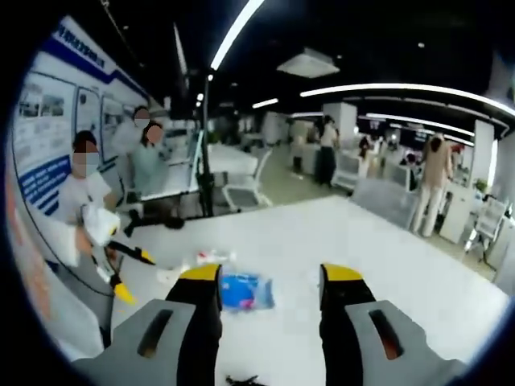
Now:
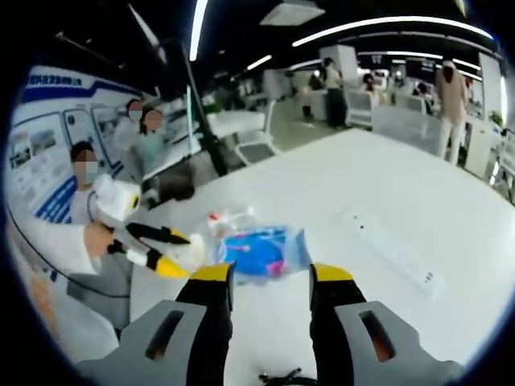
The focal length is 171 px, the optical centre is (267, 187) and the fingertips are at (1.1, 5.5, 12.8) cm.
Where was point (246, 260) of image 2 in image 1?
[225, 294]
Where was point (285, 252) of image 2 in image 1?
[255, 294]
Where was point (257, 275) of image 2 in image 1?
[232, 306]
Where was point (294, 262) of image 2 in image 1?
[261, 302]
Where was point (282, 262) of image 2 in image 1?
[252, 300]
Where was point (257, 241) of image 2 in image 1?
[235, 282]
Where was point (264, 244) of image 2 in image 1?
[240, 285]
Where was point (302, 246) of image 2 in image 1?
[270, 292]
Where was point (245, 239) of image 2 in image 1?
[225, 278]
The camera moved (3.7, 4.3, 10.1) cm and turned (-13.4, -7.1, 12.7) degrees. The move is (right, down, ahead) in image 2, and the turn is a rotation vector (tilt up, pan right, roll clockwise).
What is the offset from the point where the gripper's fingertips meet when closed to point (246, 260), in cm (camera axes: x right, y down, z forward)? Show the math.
Match in image 1: (225, 294)
Lens distortion: too large to triangulate
Estimated depth ≈ 30.9 cm
Right of the camera ≈ -4.0 cm
Down from the camera ≈ 14.2 cm
Offset = (right, down, depth) - fingertips = (-4.0, 14.2, 30.9) - (1.1, 5.5, 12.8) = (-5.1, 8.7, 18.1) cm
Between the fingers? no
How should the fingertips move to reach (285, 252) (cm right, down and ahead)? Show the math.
Match in image 1: (255, 294)
Lens distortion: too large to triangulate
Estimated depth ≈ 29.2 cm
Right of the camera ≈ 3.3 cm
Down from the camera ≈ 11.7 cm
Offset = (right, down, depth) - fingertips = (3.3, 11.7, 29.2) - (1.1, 5.5, 12.8) = (2.2, 6.2, 16.4) cm
Between the fingers? no
